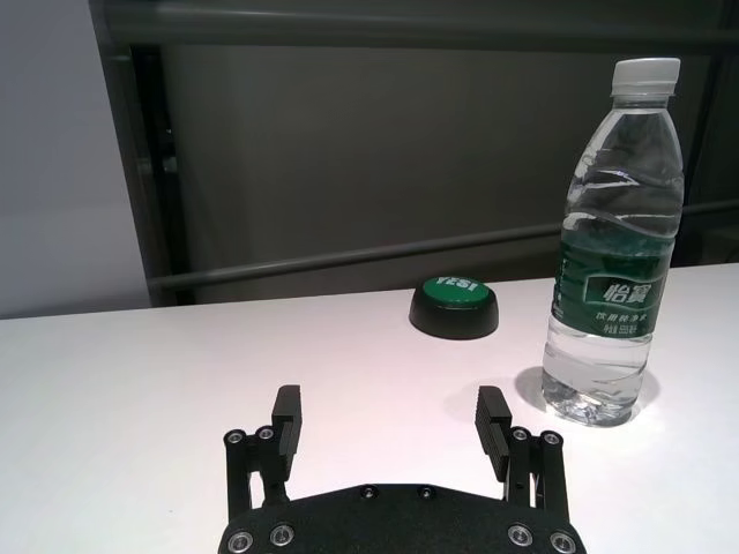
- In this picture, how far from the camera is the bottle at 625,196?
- That's 251 mm.
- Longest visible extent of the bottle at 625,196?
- Probably 221 mm.
